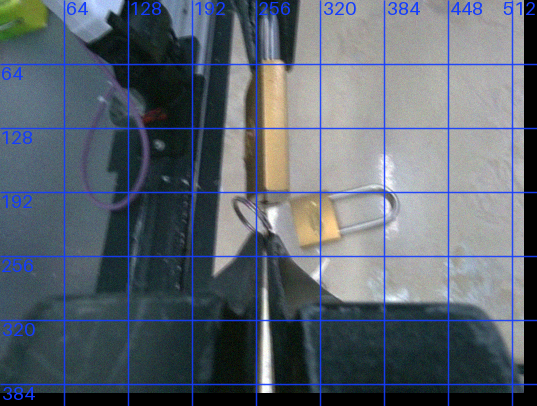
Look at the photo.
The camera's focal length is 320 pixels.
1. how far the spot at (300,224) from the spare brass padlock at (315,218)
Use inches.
around 0.7 in
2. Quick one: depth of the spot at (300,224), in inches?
around 13.9 in
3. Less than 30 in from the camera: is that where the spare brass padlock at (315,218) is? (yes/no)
yes
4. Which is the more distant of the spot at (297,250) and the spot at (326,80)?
the spot at (326,80)
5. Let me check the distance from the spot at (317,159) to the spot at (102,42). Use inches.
around 10.5 in
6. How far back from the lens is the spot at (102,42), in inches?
around 13.2 in
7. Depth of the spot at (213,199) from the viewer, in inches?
around 16.0 in
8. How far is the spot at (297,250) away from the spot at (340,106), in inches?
around 7.4 in
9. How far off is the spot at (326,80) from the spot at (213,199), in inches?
around 8.4 in
